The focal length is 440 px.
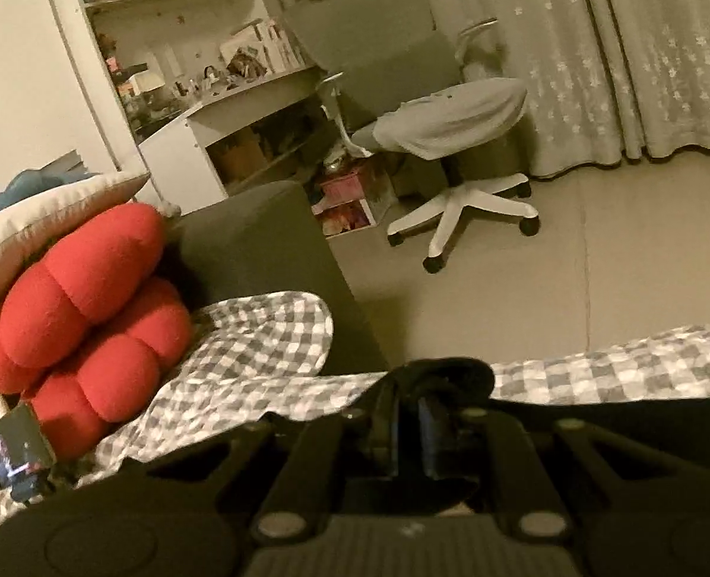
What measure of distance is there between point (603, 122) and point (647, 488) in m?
1.725

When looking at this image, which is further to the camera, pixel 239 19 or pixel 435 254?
pixel 239 19

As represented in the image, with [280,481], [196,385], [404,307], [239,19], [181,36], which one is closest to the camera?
[280,481]

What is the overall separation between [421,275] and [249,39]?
1290mm

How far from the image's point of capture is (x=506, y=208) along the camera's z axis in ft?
4.447

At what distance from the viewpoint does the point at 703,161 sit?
4.106 ft

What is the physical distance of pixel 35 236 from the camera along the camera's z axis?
0.517 m

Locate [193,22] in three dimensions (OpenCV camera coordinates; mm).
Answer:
(-747, -1153, 1604)

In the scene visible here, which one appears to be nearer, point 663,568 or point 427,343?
point 663,568

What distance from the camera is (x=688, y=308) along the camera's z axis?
785 millimetres

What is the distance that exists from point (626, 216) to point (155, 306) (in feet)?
4.248

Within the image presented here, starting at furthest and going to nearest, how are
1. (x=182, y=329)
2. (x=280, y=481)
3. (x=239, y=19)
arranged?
(x=239, y=19) → (x=182, y=329) → (x=280, y=481)

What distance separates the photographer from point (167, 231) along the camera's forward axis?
71.0 cm

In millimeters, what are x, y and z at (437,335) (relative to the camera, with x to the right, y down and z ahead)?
(210, 119, 1115)

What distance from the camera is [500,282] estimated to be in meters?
1.191

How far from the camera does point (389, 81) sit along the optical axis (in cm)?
141.5

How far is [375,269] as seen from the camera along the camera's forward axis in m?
1.571

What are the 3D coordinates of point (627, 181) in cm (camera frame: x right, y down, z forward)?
(97.8, -39.8, 136.4)

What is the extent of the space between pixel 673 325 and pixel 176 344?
37.38 inches

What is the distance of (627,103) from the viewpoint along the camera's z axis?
4.244 ft

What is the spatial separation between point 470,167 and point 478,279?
23.62 inches

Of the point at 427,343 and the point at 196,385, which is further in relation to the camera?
the point at 427,343

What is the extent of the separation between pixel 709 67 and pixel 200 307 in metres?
1.748
